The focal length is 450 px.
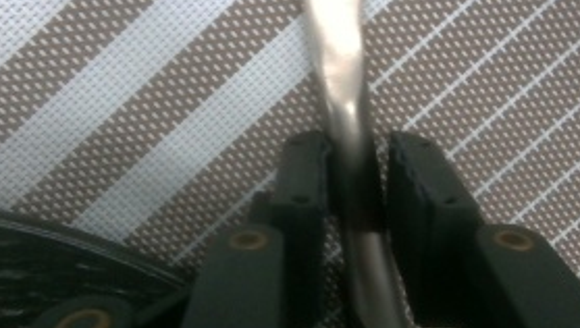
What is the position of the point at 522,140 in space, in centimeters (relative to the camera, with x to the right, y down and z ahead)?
(5.9, -0.6, 11.1)

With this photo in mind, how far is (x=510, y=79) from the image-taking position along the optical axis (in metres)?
0.106

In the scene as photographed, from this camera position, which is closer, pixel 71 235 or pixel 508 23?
pixel 71 235

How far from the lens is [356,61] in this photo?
0.082 metres

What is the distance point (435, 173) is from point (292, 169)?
2.4 cm

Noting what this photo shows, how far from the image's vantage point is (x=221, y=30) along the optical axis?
10.0cm

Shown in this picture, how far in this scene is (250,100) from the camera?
0.342 ft

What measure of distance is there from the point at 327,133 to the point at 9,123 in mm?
71

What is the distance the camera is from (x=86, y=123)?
0.341 ft

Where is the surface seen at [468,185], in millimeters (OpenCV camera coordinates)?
(45, 6, 113)

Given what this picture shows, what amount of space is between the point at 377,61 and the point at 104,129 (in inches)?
2.53

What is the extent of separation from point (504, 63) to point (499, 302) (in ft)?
0.224

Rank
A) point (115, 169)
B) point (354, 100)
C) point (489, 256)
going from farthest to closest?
1. point (115, 169)
2. point (354, 100)
3. point (489, 256)

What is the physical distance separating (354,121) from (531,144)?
56mm

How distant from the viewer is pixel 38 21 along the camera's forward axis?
0.097 meters

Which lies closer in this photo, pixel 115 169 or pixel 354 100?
pixel 354 100

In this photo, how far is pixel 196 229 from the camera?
11.2 centimetres

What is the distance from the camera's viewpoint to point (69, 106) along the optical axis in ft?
0.337

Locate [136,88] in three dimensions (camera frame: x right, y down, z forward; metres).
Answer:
(-0.034, -0.017, 0.102)

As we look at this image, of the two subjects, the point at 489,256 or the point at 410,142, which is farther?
the point at 410,142

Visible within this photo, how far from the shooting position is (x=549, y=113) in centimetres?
10.9

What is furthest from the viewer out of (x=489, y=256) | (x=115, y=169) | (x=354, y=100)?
(x=115, y=169)
